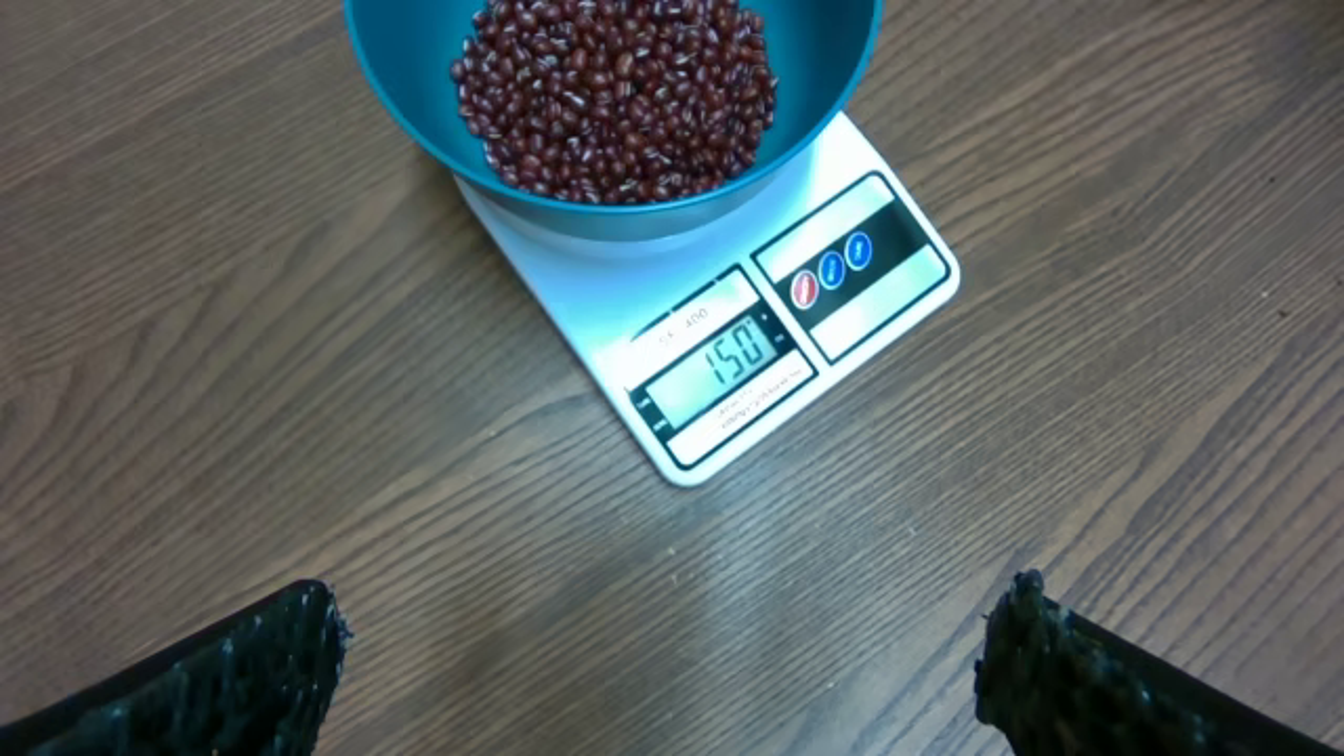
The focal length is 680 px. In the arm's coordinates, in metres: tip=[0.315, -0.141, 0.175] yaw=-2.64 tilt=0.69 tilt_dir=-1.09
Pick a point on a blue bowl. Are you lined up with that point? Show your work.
Blue bowl: at (408, 32)
Spot straight below the gripper: (664, 570)
Gap right in the image ≈ -0.091 m
Gap up in the image ≈ 0.181 m
Image right, in the arm's axes = (cos(yaw), sin(yaw)) = (cos(-2.64), sin(-2.64)) = (-0.877, -0.481)
Image up, in the arm's axes = (-sin(yaw), cos(yaw)) = (0.481, -0.877)
Move = gap right × image right + gap up × image up = -0.091 × (-0.877, -0.481) + 0.181 × (0.481, -0.877) = (0.167, -0.115) m
New position = tip + move = (0.315, -0.141) + (0.167, -0.115) = (0.482, -0.256) m
Length of the move = √(0.167² + (-0.115)²) = 0.203 m
Lined up (within 0.02 m)? 0.203 ≥ 0.02, so no
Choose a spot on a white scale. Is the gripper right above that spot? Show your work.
White scale: at (721, 322)
Spot straight below the gripper: (664, 570)
Gap right in the image ≈ 0.021 m
Gap up in the image ≈ 0.097 m
Image right, in the arm's axes = (cos(yaw), sin(yaw)) = (cos(-2.64), sin(-2.64)) = (-0.877, -0.481)
Image up, in the arm's axes = (-sin(yaw), cos(yaw)) = (0.481, -0.877)
Move = gap right × image right + gap up × image up = 0.021 × (-0.877, -0.481) + 0.097 × (0.481, -0.877) = (0.028, -0.095) m
New position = tip + move = (0.315, -0.141) + (0.028, -0.095) = (0.343, -0.236) m
Length of the move = √(0.028² + (-0.095)²) = 0.099 m
Lined up (within 0.02 m)? 0.099 ≥ 0.02, so no
